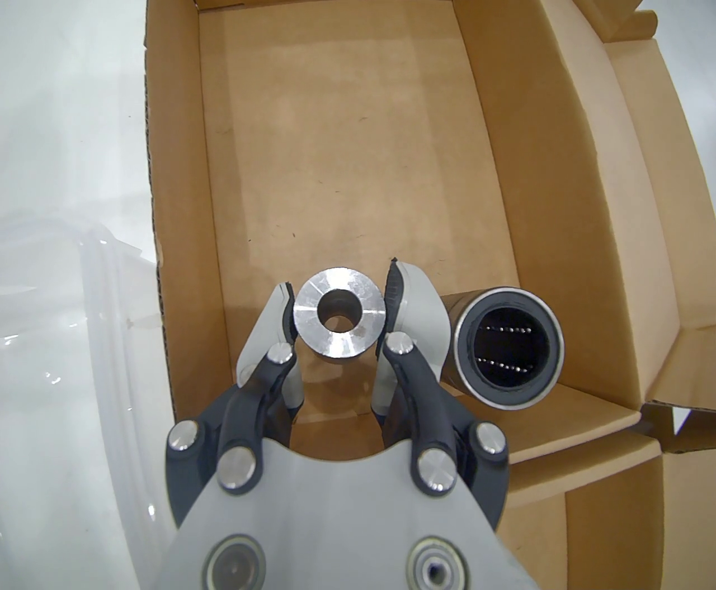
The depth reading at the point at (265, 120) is 18 cm.
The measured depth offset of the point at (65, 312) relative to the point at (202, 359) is 3 cm.
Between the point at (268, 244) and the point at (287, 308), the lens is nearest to the point at (287, 308).
